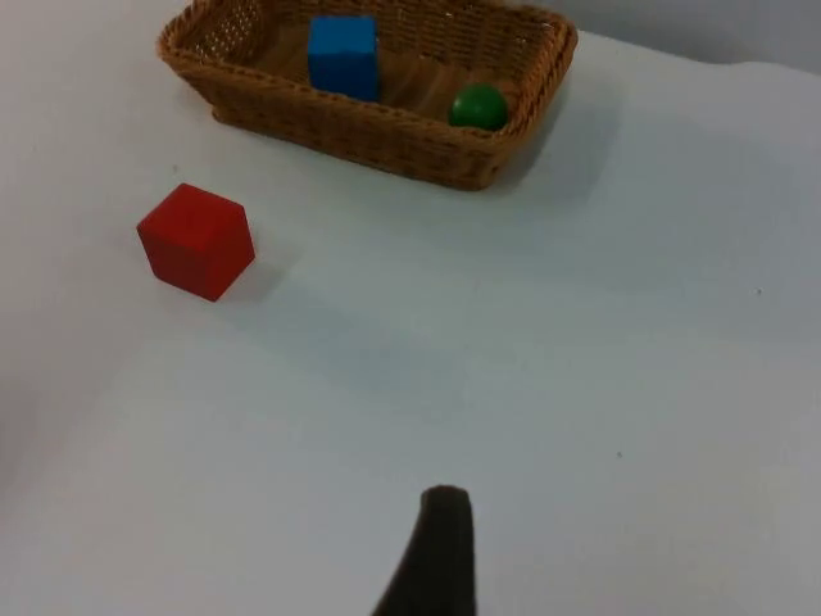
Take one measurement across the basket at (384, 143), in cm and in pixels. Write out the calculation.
Real span ≈ 26.9 cm
Edge pixels: (200, 95), (554, 95)
Span in the image = 554 - 200 = 354 px
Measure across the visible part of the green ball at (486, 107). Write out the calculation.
Real span ≈ 4.1 cm
Edge pixels: (452, 102), (507, 110)
Span in the image = sqrt((507 - 452)^2 + (110 - 102)^2) = 56 px
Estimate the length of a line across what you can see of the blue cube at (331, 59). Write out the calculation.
Real span ≈ 5.1 cm
Edge pixels: (308, 59), (376, 59)
Span in the image = 376 - 308 = 68 px
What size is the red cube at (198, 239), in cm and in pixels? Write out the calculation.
Real span ≈ 7.5 cm
Edge pixels: (160, 280), (234, 201)
Span in the image = sqrt((234 - 160)^2 + (280 - 201)^2) = 108 px
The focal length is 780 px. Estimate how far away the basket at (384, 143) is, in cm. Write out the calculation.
Depth = focal length * real span / span in the image = 780 * 26.9 / 354 = 59.3 cm
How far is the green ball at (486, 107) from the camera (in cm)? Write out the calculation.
Depth = focal length * real span / span in the image = 780 * 4.1 / 56 = 57.1 cm
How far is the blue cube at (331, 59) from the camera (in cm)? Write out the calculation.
Depth = focal length * real span / span in the image = 780 * 5.1 / 68 = 58.5 cm
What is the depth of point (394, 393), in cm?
47.5
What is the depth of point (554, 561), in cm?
41.0
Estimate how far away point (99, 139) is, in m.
0.624
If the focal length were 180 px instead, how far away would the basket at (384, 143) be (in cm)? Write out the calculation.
Depth = focal length * real span / span in the image = 180 * 26.9 / 354 = 13.7 cm
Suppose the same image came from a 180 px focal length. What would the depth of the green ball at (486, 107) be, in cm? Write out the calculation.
Depth = focal length * real span / span in the image = 180 * 4.1 / 56 = 13.2 cm
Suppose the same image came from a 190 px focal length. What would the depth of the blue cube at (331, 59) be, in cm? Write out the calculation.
Depth = focal length * real span / span in the image = 190 * 5.1 / 68 = 14.2 cm
